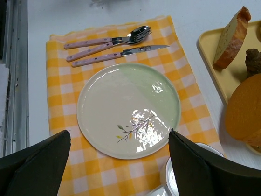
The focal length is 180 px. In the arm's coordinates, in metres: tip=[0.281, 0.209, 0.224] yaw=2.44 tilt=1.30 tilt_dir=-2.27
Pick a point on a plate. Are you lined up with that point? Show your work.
Plate: at (129, 109)
Where the gripper would land if it went straight down: (124, 168)
Gap right in the image ~ 0.007 m
Gap up in the image ~ 0.114 m
Image right, in the arm's axes = (cos(yaw), sin(yaw)) = (cos(2.44), sin(2.44)) = (-0.764, 0.645)
Image up, in the arm's axes = (-sin(yaw), cos(yaw)) = (-0.645, -0.764)
Move = gap right * image right + gap up * image up = 0.007 * (-0.764, 0.645) + 0.114 * (-0.645, -0.764) = (-0.079, -0.083) m
Goal = tip + move = (0.281, 0.209) + (-0.079, -0.083) = (0.202, 0.126) m
Length of the move = sqrt((-0.079)**2 + (-0.083)**2) = 0.115 m
Lined up (within 0.02 m)? 0.115 >= 0.02, so no
